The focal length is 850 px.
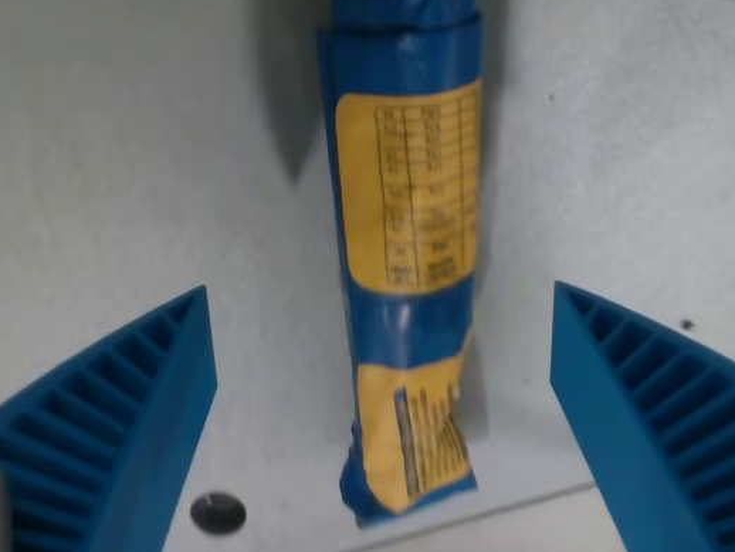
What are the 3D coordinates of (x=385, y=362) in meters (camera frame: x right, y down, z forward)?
(0.005, 0.022, 0.220)

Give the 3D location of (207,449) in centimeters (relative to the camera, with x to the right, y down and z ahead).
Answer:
(-5.0, 5.5, 27.1)

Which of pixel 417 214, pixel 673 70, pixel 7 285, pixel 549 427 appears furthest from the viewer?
pixel 549 427

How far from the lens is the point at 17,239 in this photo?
9.43 inches

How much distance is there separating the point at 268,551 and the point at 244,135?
0.145m

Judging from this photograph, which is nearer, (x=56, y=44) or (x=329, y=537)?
(x=56, y=44)

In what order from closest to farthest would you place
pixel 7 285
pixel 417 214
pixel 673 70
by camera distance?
pixel 417 214 → pixel 673 70 → pixel 7 285

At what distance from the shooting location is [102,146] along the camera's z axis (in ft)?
0.748

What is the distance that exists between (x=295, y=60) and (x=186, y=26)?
0.090 ft

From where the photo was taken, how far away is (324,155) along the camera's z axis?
0.230 meters

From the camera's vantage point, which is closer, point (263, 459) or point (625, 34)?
point (625, 34)

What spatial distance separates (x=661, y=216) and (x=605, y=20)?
0.057 metres

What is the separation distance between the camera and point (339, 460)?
27.5cm

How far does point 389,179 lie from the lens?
19.9cm

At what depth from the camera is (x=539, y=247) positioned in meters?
0.243

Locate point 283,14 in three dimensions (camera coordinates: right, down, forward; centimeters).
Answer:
(-2.1, -6.4, 21.4)

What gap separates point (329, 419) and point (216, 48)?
0.381 feet

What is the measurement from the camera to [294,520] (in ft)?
0.934

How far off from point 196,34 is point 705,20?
127 millimetres

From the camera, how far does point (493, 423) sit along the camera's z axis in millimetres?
269

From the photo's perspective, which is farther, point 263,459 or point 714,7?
point 263,459

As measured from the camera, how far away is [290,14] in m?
0.214
